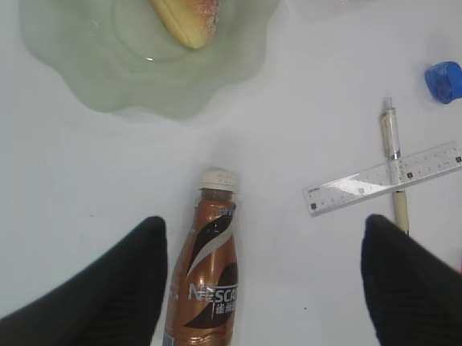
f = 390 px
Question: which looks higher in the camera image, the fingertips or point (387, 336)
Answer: the fingertips

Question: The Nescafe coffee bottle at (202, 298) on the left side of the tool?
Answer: yes

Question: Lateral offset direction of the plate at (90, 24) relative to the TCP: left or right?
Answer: left

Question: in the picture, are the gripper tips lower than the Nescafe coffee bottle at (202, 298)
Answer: no

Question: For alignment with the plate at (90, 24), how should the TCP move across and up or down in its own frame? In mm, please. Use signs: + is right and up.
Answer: [-161, 40]

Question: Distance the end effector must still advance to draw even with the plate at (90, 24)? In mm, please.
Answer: 284

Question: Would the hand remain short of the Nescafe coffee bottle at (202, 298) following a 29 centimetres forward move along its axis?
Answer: no

